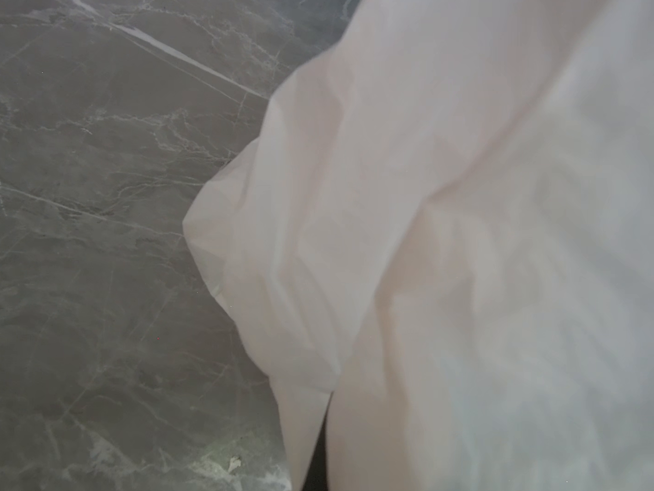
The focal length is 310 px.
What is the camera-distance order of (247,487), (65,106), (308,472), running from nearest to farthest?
(308,472) → (247,487) → (65,106)

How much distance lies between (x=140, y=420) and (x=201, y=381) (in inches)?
1.42

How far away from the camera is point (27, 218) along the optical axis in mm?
200

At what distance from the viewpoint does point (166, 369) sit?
190 millimetres

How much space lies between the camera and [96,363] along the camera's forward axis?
18.9 cm

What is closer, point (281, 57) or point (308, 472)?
point (308, 472)

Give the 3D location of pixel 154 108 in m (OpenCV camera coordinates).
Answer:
(-0.114, -0.086, 0.213)

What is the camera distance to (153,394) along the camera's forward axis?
0.188 m

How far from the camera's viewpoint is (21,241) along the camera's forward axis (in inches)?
7.80

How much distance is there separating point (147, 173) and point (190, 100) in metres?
0.055

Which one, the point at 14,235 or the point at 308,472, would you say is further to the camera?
the point at 14,235

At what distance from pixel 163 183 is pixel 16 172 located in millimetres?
87

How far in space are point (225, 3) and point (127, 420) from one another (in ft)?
0.860

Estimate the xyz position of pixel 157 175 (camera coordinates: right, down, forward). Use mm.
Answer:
(-108, -43, 206)

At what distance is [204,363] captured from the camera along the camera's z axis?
0.625 ft

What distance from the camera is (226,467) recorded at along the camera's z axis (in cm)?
18.3

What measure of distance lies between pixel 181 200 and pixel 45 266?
0.083 meters

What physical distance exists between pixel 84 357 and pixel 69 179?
101 mm

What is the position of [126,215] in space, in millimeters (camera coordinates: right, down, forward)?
(-123, -18, 202)

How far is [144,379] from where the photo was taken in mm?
189

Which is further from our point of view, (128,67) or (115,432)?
(128,67)

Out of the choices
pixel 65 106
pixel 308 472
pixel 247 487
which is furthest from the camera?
pixel 65 106

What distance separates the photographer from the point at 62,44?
8.56 inches
